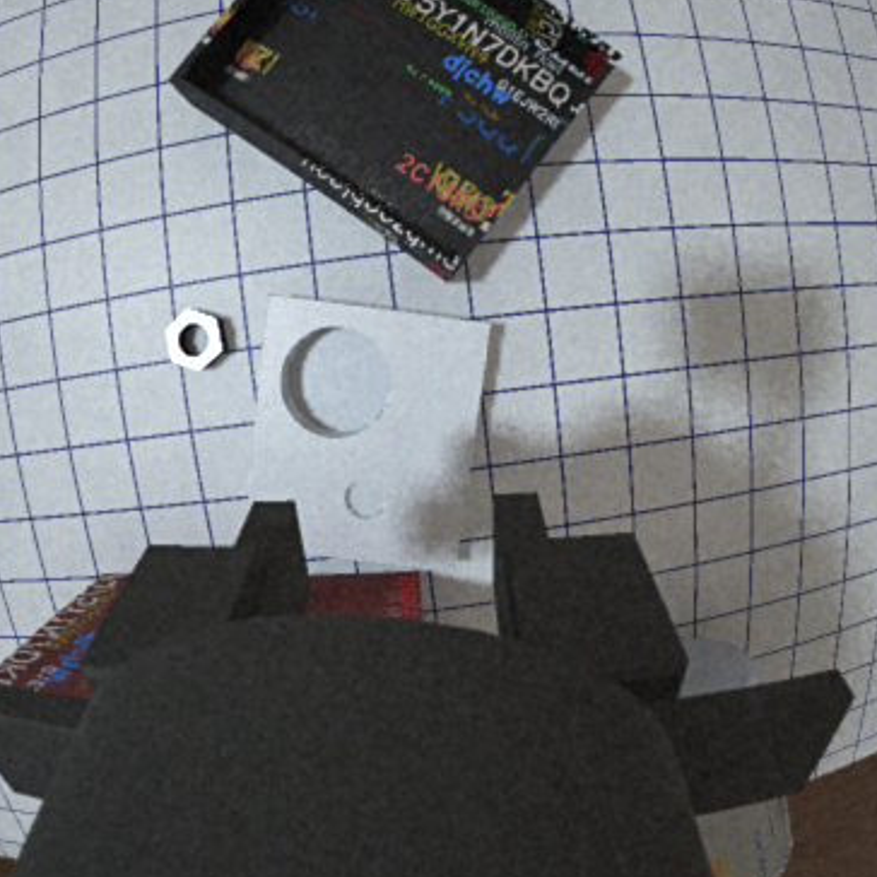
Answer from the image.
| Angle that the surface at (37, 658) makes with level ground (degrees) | 90° |
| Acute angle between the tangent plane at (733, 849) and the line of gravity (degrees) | 88° |
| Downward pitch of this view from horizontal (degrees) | 80° |
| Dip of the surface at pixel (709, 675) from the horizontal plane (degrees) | 90° |
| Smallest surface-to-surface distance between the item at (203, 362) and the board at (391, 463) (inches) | 0.6 inches |
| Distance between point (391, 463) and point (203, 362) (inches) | 3.0 inches |
